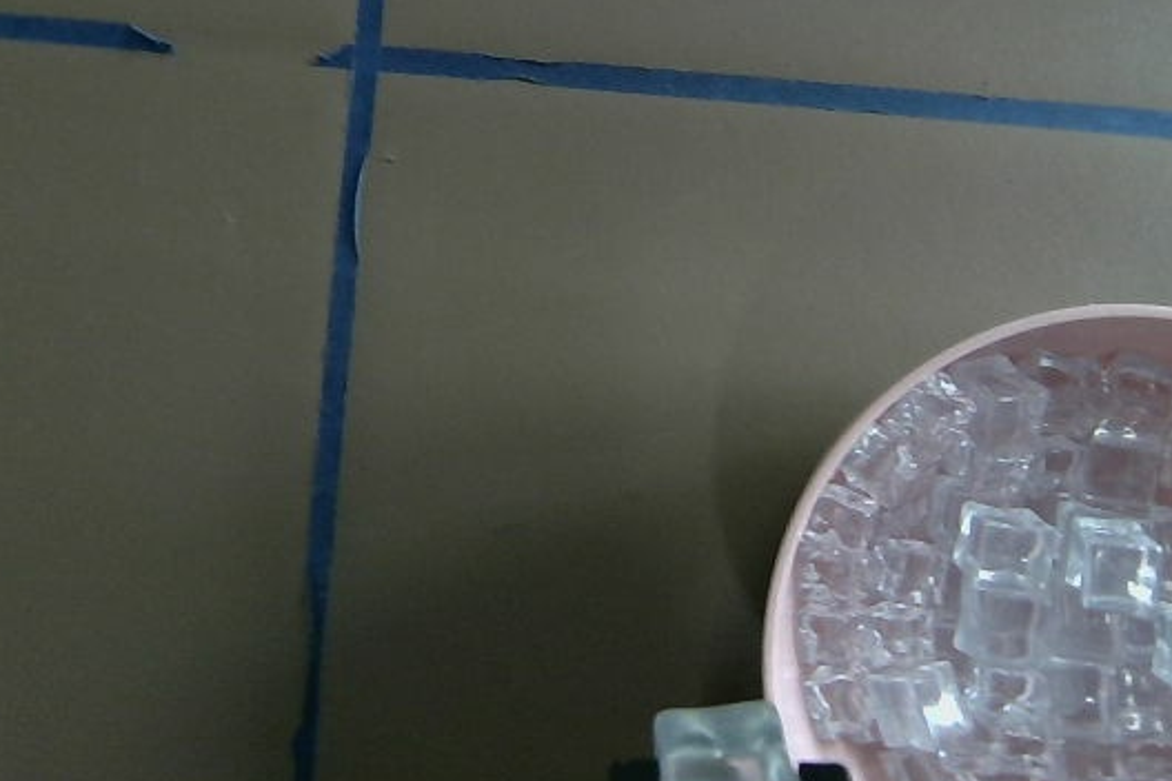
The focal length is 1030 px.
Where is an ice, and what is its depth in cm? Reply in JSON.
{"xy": [720, 753], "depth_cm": 15.2}
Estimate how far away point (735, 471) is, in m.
0.386
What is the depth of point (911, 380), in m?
0.288
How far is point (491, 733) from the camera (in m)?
0.389
